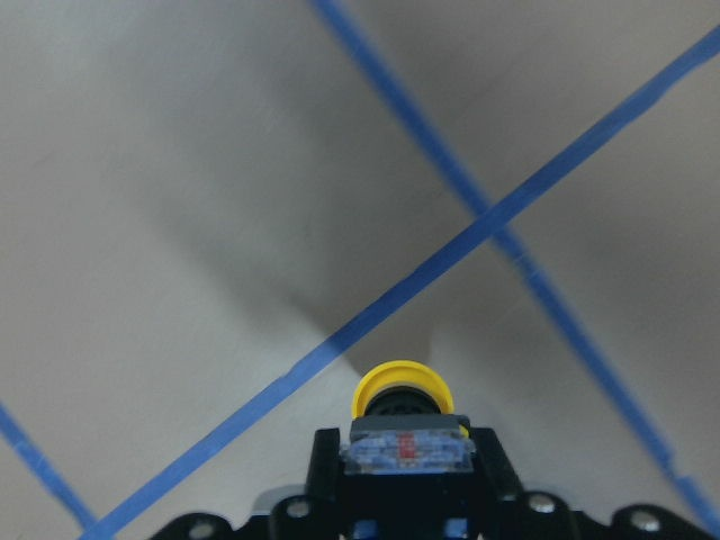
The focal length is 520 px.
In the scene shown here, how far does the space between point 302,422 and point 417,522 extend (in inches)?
5.10

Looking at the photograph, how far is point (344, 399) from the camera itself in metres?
0.251

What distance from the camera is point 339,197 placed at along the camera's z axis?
24.4 cm

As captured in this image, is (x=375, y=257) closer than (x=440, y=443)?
No

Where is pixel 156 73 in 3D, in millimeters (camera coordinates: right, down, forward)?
(-94, -91, 238)

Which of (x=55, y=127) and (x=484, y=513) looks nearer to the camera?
(x=484, y=513)

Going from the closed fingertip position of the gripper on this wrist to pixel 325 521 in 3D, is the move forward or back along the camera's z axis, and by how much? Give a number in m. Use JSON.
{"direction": "back", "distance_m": 0.050}

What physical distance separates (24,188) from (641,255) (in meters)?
0.292

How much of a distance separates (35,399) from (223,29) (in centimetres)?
19.6

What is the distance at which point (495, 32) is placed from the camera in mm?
238

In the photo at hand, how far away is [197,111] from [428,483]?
191 mm

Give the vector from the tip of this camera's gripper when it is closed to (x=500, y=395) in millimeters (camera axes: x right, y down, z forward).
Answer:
(54, 2, 92)

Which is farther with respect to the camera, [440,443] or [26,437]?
[26,437]

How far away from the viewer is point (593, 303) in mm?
249

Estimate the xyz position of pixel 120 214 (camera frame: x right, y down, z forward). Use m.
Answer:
(-0.113, -0.027, 0.243)

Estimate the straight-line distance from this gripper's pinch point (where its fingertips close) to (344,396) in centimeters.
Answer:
9.3

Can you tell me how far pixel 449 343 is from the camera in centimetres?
25.0

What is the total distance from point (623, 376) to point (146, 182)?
245 mm

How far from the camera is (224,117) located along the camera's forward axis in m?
0.240

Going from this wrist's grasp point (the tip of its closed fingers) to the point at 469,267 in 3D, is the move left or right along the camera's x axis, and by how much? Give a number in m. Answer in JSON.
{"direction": "right", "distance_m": 0.038}

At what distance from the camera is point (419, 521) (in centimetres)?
13.0

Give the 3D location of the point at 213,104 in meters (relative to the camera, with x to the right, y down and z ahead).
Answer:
(-0.069, -0.077, 0.239)

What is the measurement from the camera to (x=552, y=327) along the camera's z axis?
25.0cm

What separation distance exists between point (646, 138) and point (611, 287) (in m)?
0.071

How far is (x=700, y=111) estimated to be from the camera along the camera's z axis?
0.795 ft
